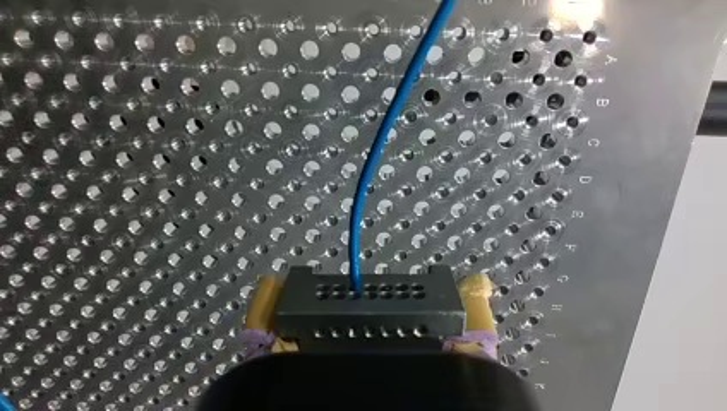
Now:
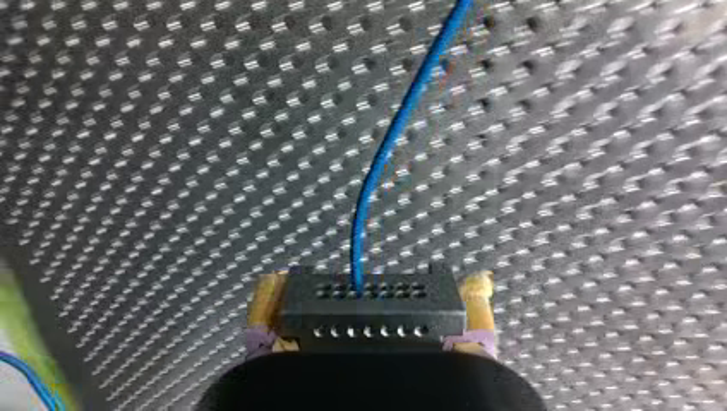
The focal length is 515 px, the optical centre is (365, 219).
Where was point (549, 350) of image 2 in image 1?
out of view
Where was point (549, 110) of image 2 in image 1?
[28, 361]
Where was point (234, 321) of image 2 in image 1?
out of view
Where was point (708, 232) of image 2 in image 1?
out of view
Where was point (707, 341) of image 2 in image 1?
out of view
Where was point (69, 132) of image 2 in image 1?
out of view
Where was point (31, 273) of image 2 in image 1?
out of view
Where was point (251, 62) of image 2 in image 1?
out of view
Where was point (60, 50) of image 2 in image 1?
out of view
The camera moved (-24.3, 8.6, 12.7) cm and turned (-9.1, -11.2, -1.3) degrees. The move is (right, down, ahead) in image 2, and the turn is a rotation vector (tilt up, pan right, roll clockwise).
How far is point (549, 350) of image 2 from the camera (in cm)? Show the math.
In image 1: out of view, so can't triangulate
Estimated depth: about 35.0 cm
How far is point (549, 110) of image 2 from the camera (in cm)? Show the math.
In image 1: (28, 361)
Lens distortion: small
Corrected for the turn = (28, 361) rotated by (9.1, 11.2, 1.3) degrees = (162, 261)
Parallax in x = 162 - 549 = -387 px
Pixels from centre = 162 - 365 = -203 px
Depth = (focal length * move right - pixels from centre * move ahead) / parallax = (515 * (-24.3) - (-203) * 12.7) / (-387) = (-12514.5 - (-2578.1)) / (-387) = -9936.4 / (-387) = 25.7 cm
